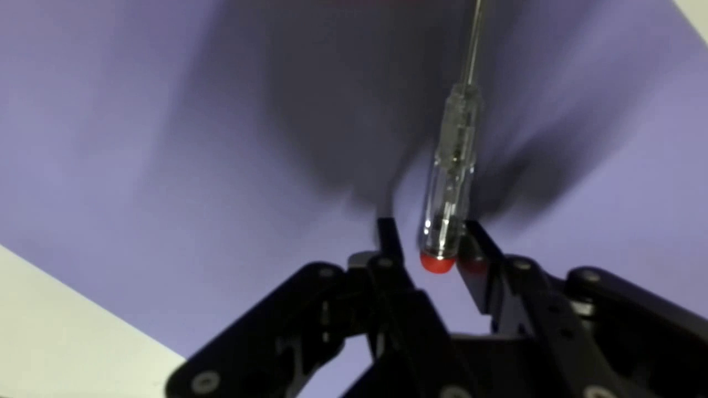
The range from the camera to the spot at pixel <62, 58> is 16 cm.
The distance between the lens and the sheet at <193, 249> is 19 cm.
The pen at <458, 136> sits 15 cm from the camera.
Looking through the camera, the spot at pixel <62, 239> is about 19 cm away.
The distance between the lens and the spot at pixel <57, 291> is 20 cm.
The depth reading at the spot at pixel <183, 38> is 15 cm.
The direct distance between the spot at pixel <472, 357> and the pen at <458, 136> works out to 9 cm.
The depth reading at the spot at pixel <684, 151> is 16 cm.
